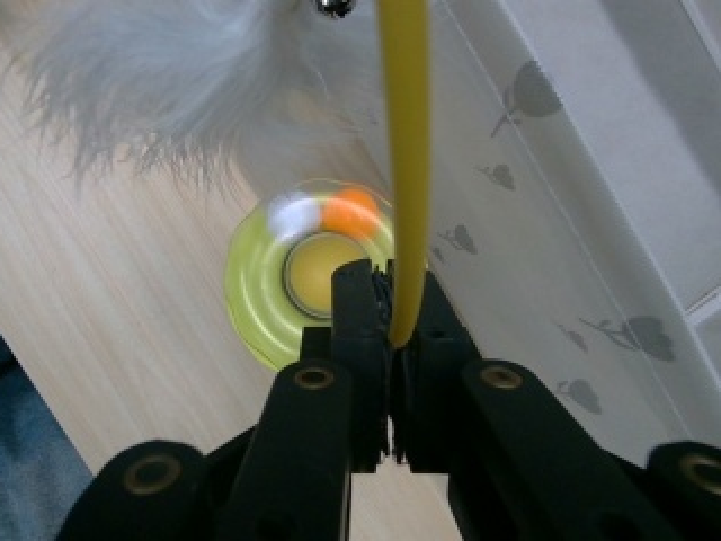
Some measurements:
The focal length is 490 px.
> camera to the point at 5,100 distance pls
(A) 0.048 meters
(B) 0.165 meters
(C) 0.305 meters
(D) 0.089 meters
(C)
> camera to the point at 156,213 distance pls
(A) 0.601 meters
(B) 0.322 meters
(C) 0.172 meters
(B)
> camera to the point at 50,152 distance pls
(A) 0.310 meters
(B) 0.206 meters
(A)
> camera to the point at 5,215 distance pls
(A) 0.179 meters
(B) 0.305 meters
(B)
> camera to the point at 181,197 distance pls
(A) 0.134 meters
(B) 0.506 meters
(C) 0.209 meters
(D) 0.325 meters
(D)
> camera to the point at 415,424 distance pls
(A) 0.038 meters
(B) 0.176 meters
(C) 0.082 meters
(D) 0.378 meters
(C)
